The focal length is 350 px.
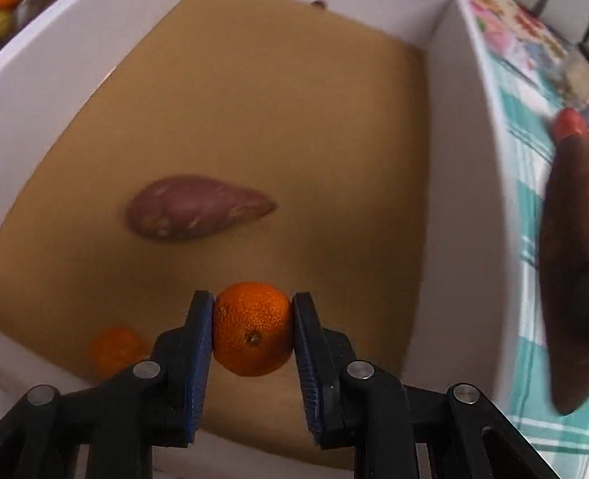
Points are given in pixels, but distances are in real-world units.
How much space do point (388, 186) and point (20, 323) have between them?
0.284 metres

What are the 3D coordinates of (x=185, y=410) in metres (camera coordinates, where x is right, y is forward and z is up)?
(-0.023, 0.069, -0.038)

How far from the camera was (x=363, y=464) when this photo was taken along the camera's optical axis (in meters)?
0.055

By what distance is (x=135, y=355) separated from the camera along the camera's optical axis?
167 mm

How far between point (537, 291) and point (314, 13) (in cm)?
38.8

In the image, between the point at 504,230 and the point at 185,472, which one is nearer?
the point at 185,472

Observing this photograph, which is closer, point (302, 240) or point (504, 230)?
point (504, 230)

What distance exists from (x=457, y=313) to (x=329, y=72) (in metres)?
0.248

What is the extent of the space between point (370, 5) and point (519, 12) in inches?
40.13

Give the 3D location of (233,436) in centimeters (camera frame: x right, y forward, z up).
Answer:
(-3.2, 18.2, -11.6)

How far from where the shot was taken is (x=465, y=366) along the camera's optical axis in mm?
159

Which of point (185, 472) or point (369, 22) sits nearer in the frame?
point (185, 472)

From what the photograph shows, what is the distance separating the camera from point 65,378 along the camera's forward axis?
15.1cm

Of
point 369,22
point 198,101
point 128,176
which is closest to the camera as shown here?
point 128,176

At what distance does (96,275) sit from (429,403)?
195 millimetres

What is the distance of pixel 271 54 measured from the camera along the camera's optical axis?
12.03 inches

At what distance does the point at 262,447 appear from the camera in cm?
18.4

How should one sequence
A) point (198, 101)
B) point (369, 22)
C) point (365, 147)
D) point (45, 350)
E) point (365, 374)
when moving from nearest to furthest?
point (365, 374)
point (45, 350)
point (198, 101)
point (365, 147)
point (369, 22)

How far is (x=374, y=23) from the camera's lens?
36.9cm

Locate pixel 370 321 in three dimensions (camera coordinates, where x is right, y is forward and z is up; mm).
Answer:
(52, 231, -55)

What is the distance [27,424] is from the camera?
0.049m

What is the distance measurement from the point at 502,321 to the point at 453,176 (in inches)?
5.27

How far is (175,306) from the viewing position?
200 mm
